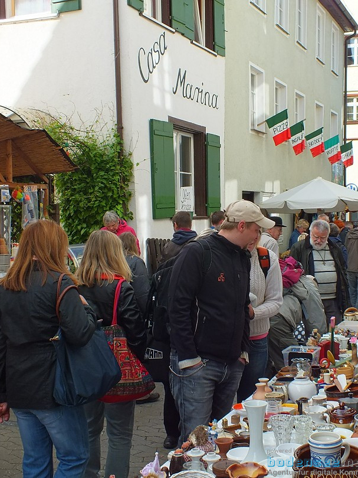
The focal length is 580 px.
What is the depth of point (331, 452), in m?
2.16
